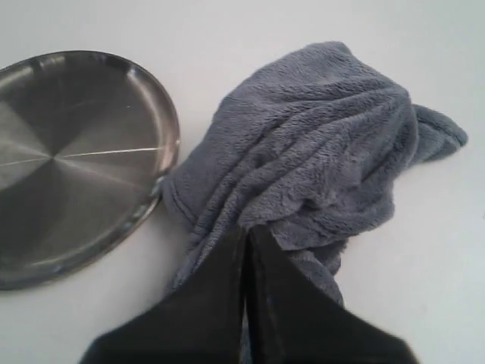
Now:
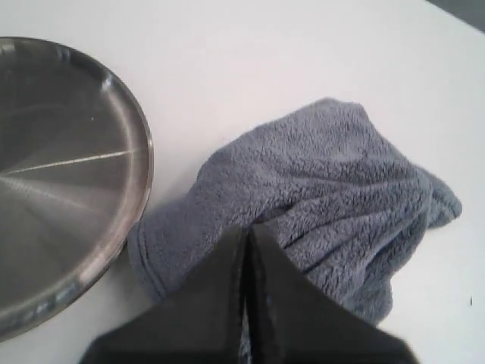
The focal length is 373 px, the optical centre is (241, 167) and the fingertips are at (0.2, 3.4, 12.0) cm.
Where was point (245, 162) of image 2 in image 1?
[245, 98]
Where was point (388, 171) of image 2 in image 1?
[366, 85]
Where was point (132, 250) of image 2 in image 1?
[165, 195]
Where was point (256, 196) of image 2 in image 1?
[255, 120]
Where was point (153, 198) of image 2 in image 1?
[181, 157]
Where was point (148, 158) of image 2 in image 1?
[175, 128]
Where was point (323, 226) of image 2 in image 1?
[311, 131]
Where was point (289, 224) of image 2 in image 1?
[283, 133]
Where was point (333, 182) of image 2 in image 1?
[319, 100]
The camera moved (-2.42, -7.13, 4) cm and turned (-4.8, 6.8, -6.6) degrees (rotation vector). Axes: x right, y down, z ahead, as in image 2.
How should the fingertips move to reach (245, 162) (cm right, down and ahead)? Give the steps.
Same point in image 1: (245, 98)
Lens distortion: small
Without the rotation = (245, 98) rotated by (4.8, -6.8, 6.6) degrees = (210, 63)
Shift in y = 63 - 162 = -99 px
Pixels from centre = 63 - 167 = -104 px
Depth = (focal length × move down - pixels from centre × move ahead) / shift = (373 × (-7.13) - (-104) × 4) / (-99) = (-2659.49 - (-416)) / (-99) = -2243.49 / (-99) = 22.7 cm
Right of the camera = (x - centre x) × depth / focal length = (245 - 241) × 22.7 / 373 = 0.2 cm
Down from the camera = (y - centre y) × depth / focal length = (162 - 167) × 22.7 / 373 = -0.3 cm
From the fingertips = (right, down, depth) - fingertips = (0.2, -0.3, 22.7) - (0.2, 3.4, 12.0) = (0.0, -3.7, 10.7) cm
Would closing now pinch that exact spot? no
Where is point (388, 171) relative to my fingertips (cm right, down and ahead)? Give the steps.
Same point in image 1: (366, 85)
Lens distortion: small
Without the rotation = (366, 85) rotated by (4.8, -6.8, 6.6) degrees = (331, 67)
Shift in y = 67 - 171 = -104 px
Pixels from centre = 67 - 167 = -100 px
Depth = (focal length × move down - pixels from centre × move ahead) / shift = (373 × (-7.13) - (-100) × 4) / (-104) = (-2659.49 - (-400)) / (-104) = -2259.49 / (-104) = 21.7 cm
Right of the camera = (x - centre x) × depth / focal length = (388 - 241) × 21.7 / 373 = 8.6 cm
Down from the camera = (y - centre y) × depth / focal length = (171 - 167) × 21.7 / 373 = 0.2 cm
From the fingertips = (right, down, depth) - fingertips = (8.6, 0.2, 21.7) - (0.2, 3.4, 12.0) = (8.4, -3.2, 9.7) cm
Would closing now pinch that exact spot? no
